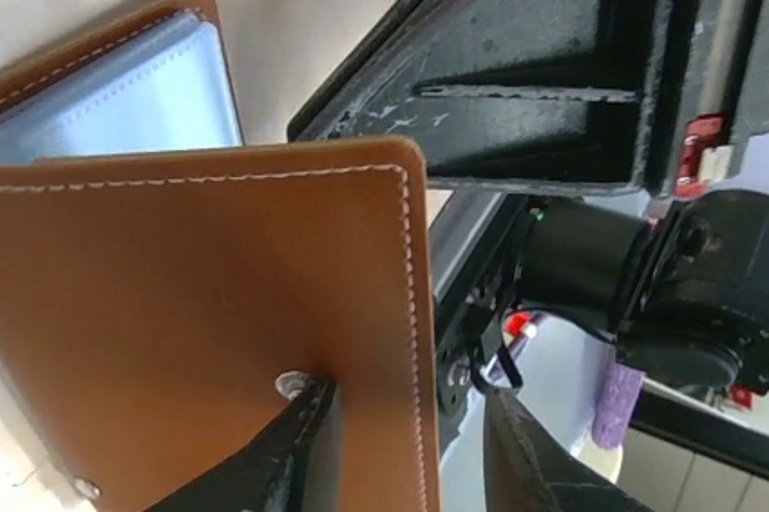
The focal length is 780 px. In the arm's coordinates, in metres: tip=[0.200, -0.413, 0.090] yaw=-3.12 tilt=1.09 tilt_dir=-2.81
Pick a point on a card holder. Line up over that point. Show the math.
Card holder: pixel (181, 265)
Spot straight below the gripper: (404, 410)
Gap right in the image ≈ -0.021 m
Gap up in the image ≈ 0.034 m
Image right, in the arm's axes = (cos(yaw), sin(yaw)) = (cos(-3.12), sin(-3.12)) = (-1.000, -0.022)
Image up, in the arm's axes = (-sin(yaw), cos(yaw)) = (0.022, -1.000)
Move = gap right × image right + gap up × image up = -0.021 × (-1.000, -0.022) + 0.034 × (0.022, -1.000) = (0.022, -0.034) m
New position = tip + move = (0.200, -0.413) + (0.022, -0.034) = (0.222, -0.447) m
Distance to move = √(0.022² + (-0.034)²) = 0.040 m
Lined up to begin with (within 0.02 m)? 0.040 ≥ 0.02, so no
